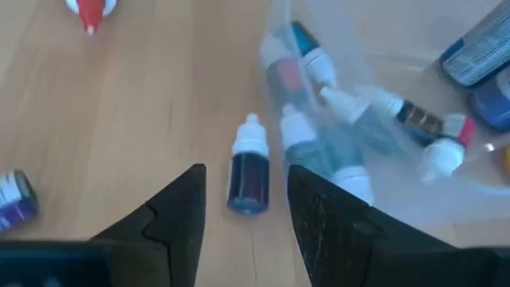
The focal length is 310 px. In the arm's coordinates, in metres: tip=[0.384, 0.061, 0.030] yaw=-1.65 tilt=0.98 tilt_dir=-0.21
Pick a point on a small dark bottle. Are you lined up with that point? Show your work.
Small dark bottle: pixel (247, 166)
Going straight down, the gripper lands at: (227, 221)
Error right in the image ~ 0.006 m
Error up in the image ~ 0.022 m
Image right, in the arm's axes = (cos(yaw), sin(yaw)) = (cos(-1.65), sin(-1.65)) = (-0.079, -0.997)
Image up, in the arm's axes = (-sin(yaw), cos(yaw)) = (0.997, -0.079)
Move = error right * image right + error up * image up = 0.006 * (-0.079, -0.997) + 0.022 * (0.997, -0.079) = (0.021, -0.008) m
Target = tip + move = (0.384, 0.061) + (0.021, -0.008) = (0.405, 0.053) m
Distance to move = sqrt(0.021**2 + (-0.008)**2) = 0.022 m
Lined up (within 0.02 m)? 0.022 >= 0.02, so no
